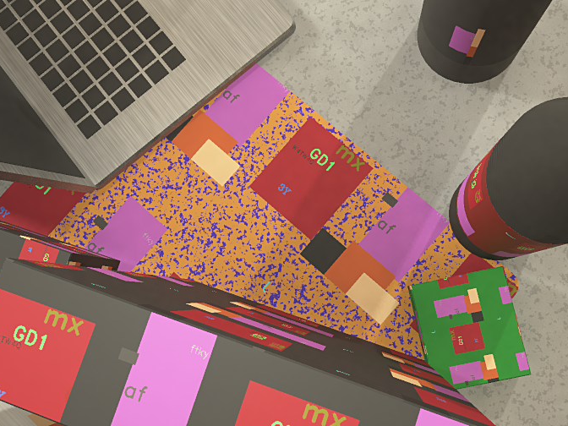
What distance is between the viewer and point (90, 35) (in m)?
0.553

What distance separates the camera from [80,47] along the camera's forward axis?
21.72 inches

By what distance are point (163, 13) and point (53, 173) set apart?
6.95 inches

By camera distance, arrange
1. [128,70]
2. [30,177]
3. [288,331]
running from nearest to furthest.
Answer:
[288,331] < [30,177] < [128,70]

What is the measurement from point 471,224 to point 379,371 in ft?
0.569

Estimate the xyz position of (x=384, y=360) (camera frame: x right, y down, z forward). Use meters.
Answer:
(0.060, 0.088, 0.363)

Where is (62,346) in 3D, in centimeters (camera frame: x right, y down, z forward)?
(-8.6, 5.2, 24.1)

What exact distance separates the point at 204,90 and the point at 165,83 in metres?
0.036

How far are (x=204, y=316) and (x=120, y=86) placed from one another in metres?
0.328

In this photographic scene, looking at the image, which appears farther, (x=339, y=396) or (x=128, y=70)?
(x=128, y=70)

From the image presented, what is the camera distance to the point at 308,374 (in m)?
0.228

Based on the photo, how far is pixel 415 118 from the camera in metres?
0.521

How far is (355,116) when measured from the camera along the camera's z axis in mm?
527

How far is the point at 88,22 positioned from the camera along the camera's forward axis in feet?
1.818

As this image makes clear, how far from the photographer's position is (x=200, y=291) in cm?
42.5

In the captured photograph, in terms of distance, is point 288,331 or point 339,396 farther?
point 288,331

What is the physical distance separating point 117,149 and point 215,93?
0.098 metres

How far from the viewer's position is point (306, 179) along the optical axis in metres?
0.524

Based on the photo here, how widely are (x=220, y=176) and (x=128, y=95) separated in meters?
0.108

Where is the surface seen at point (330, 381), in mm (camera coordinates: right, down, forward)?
(17, 63, 227)

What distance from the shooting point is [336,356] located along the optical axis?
0.974ft

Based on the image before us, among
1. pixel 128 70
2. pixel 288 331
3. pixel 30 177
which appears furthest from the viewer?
pixel 128 70
